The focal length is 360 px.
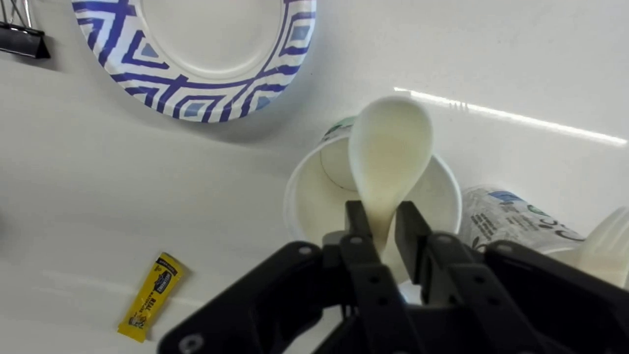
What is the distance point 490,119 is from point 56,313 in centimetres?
44.0

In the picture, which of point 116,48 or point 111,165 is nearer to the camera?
point 116,48

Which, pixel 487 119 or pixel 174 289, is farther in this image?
pixel 174 289

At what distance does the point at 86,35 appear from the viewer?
22.3cm

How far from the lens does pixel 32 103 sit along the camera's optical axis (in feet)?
0.93

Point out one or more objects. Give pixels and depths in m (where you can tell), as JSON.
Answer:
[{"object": "yellow packet", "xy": [151, 297], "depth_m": 0.337}, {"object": "patterned paper plate", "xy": [206, 98], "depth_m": 0.247}, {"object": "pale plastic spoon", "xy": [391, 142]}]

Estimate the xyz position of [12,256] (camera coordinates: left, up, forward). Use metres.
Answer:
(0.285, -0.072, 0.338)

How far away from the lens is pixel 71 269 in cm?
34.0

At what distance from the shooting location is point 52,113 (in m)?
0.28

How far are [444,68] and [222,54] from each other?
0.521 feet

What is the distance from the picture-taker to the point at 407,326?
7.8 cm

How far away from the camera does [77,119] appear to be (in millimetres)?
285

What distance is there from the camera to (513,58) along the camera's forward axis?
252 mm

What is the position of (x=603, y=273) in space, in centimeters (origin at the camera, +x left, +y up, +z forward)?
(-13.5, -4.4, 17.1)

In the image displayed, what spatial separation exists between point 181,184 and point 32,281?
7.58 inches

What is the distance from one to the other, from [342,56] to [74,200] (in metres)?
0.26

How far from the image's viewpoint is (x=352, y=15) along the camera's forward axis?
24.8 cm

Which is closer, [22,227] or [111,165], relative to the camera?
[111,165]
